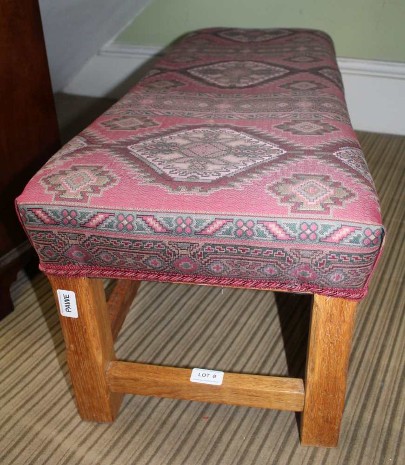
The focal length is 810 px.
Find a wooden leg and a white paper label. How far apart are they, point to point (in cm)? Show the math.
Wooden leg: pixel (327, 370), depth ~ 102.3 cm
White paper label: pixel (207, 376), depth ~ 106.8 cm
Difference in the image plane ~ 15.4 cm
Depth difference = 106.8 - 102.3 = 4.5 cm
Total distance = sqrt(difference in the image plane**2 + depth difference**2) = sqrt(15.4**2 + 4.5**2) = 16.0 cm
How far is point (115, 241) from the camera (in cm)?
96.5
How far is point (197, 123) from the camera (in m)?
1.15
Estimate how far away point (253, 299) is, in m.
1.39
